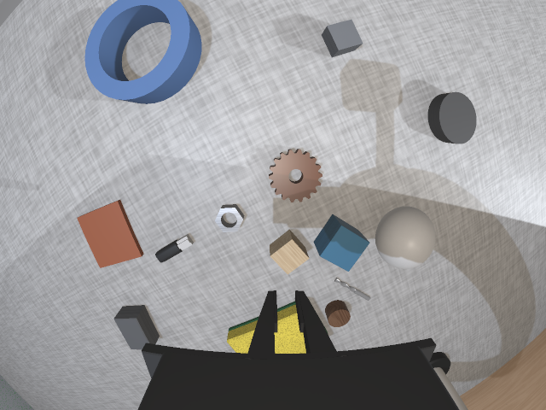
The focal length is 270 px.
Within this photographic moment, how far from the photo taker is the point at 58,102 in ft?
0.789

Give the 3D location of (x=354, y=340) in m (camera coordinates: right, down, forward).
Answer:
(0.116, 0.192, 0.339)

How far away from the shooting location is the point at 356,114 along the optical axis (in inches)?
10.25

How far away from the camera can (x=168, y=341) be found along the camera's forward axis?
13.03 inches

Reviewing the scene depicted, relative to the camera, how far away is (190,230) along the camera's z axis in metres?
0.288

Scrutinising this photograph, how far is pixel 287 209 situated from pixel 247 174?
56 millimetres

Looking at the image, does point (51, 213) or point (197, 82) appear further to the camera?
point (51, 213)

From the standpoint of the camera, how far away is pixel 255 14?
0.752ft

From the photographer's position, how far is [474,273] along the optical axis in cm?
32.1

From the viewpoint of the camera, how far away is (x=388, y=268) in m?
0.309

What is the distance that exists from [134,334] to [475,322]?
0.541 metres

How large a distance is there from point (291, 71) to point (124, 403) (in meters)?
0.635

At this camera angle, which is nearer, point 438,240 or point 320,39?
point 320,39

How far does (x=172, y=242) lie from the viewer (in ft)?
0.933

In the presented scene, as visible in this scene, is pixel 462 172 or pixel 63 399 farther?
pixel 63 399

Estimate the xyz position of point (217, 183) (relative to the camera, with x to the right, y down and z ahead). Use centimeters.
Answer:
(-5.7, -2.3, 27.5)

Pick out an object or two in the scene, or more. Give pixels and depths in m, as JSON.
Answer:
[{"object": "plug", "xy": [173, 248], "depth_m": 0.279}, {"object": "gear", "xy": [302, 183], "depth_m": 0.265}, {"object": "ball", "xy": [405, 237], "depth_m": 0.233}, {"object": "nut", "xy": [226, 225], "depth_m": 0.279}, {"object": "cube", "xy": [288, 252], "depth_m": 0.267}, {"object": "cylinder", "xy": [337, 313], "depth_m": 0.300}]

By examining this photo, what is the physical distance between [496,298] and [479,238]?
154mm
